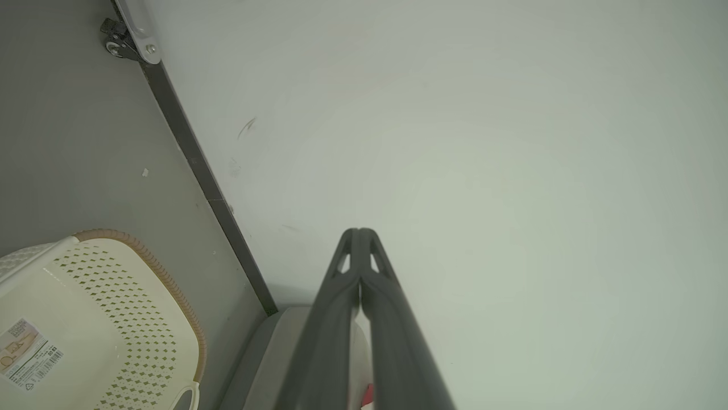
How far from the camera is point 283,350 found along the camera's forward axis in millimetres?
635

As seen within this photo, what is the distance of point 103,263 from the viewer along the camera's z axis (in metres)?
0.337

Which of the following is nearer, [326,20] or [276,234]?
[326,20]

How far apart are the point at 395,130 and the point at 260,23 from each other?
295 millimetres

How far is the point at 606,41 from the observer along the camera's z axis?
408 millimetres

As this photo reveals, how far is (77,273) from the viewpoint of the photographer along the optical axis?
342 mm

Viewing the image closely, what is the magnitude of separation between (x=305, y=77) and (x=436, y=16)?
0.793 ft

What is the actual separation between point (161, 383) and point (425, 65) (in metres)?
0.641

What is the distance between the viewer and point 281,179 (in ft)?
2.036

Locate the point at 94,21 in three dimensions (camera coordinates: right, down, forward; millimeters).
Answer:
(-433, -280, 403)

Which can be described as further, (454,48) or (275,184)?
(275,184)

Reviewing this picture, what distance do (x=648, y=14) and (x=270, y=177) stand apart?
717 mm

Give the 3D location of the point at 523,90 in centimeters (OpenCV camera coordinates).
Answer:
(25.9, -17.5, 44.8)

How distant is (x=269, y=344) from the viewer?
2.144 feet

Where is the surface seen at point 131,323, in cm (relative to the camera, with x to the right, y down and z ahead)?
(-35.8, 19.3, 40.0)

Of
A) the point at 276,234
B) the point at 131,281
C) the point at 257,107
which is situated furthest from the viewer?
the point at 276,234

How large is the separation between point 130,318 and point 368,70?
0.547m

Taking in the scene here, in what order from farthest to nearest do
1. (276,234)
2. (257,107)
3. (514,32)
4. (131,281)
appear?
(276,234), (257,107), (514,32), (131,281)

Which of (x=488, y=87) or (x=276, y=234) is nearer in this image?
(x=488, y=87)

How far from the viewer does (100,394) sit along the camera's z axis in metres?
0.358

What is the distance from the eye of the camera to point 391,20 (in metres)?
0.440

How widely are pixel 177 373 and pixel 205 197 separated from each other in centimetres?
38.6

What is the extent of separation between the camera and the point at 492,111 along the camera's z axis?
1.541 ft
